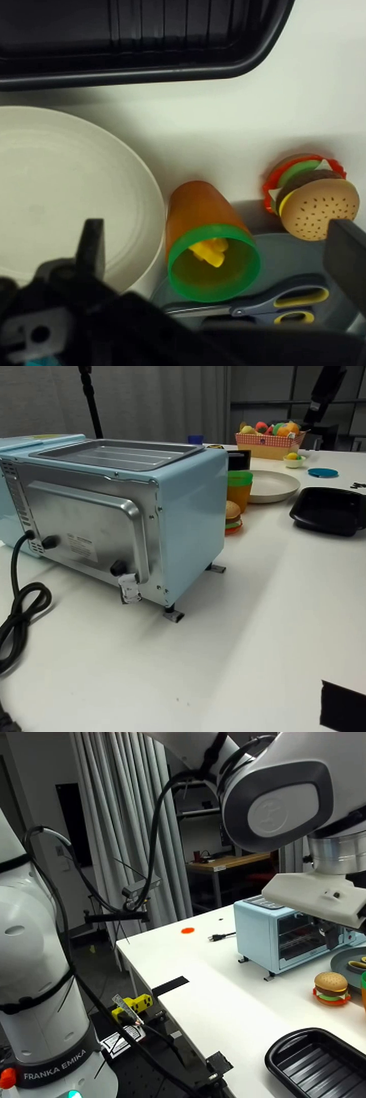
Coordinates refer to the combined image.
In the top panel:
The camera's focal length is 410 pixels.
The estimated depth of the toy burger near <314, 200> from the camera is 36.8cm.
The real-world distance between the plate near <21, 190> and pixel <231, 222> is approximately 19.7cm.
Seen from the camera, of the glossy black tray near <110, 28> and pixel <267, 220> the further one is pixel <267, 220>.
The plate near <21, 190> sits 37.6cm from the camera.
